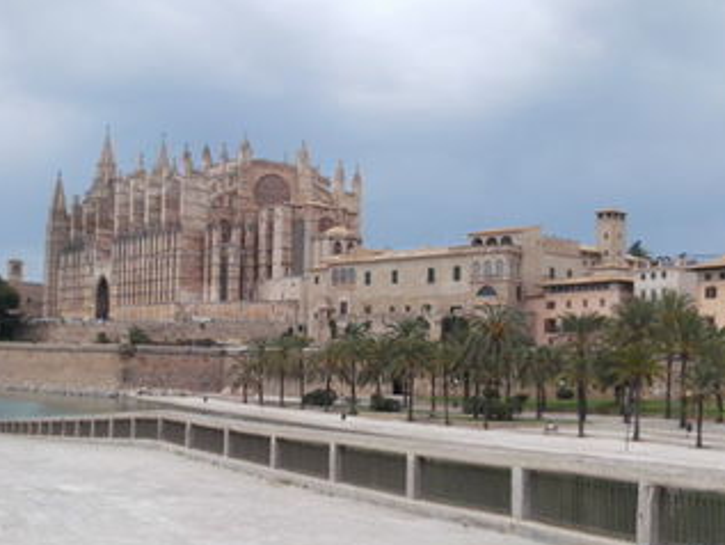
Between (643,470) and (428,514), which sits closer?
(643,470)

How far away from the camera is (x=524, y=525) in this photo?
1877 cm

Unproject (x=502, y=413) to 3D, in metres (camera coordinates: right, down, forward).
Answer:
(6.50, 6.61, 64.15)

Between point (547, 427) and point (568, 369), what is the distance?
21.2 ft

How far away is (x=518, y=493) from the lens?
19.2 meters

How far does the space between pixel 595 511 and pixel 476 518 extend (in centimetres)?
229

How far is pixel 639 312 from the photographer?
57.1 m

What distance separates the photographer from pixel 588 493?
21137 millimetres

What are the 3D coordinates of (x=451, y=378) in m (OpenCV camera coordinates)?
(4.79, 5.78, 73.94)

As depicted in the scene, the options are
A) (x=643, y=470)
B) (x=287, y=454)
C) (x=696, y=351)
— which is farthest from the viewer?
(x=696, y=351)

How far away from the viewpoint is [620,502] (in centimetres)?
2062

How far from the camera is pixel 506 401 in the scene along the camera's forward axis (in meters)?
65.3

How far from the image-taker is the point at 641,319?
5697cm

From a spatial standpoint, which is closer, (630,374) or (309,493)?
(309,493)

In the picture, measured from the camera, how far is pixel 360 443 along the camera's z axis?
75.5 ft

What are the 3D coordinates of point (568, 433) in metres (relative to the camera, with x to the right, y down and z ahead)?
(8.32, 6.56, 55.77)

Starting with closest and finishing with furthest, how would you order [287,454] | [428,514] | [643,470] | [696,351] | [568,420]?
[643,470]
[428,514]
[287,454]
[696,351]
[568,420]

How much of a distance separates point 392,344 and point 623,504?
162 feet

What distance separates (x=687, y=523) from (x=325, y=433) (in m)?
7.94

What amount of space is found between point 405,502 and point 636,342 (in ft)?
119

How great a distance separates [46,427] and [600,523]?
26.9 meters

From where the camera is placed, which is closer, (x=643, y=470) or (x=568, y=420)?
(x=643, y=470)

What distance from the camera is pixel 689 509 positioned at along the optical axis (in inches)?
710
